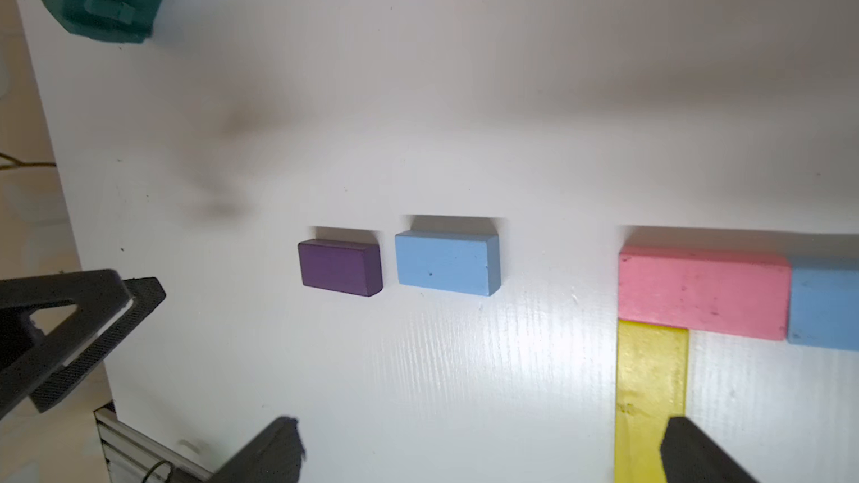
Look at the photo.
<question>What left-right shift would put the TCP in line with the pink block at (723, 292) in centimeters?</question>
<answer>9.7cm right</answer>
<question>What's the fingertip-to-target distance if the target is the corner yellow block at (652, 348) in centimeters?</question>
<answer>10.6cm</answer>
<question>Which way should the end effector shift to line up with the purple block at (341, 266), left or right?</question>
<answer>Left</answer>
<question>Still short of the light blue block at (449, 261) after the jaws advance 5cm straight ahead? (yes/no)</question>
<answer>Yes</answer>
<question>What advance is still needed to bring the fingertips level with the pink block at (723, 292) in centimeters?</question>
<answer>6.1cm</answer>
